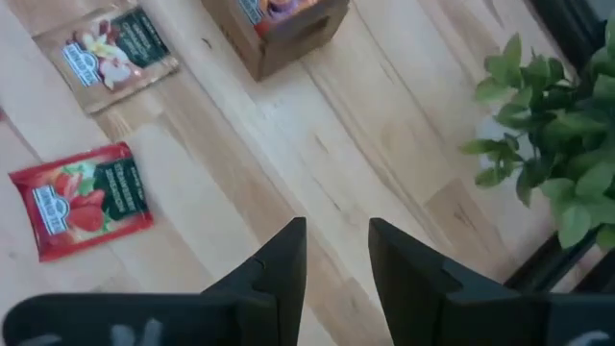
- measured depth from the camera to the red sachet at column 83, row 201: 22 cm.
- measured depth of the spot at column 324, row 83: 27 cm.
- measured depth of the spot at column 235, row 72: 25 cm.
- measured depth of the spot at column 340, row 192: 27 cm.
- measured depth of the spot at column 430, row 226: 28 cm.
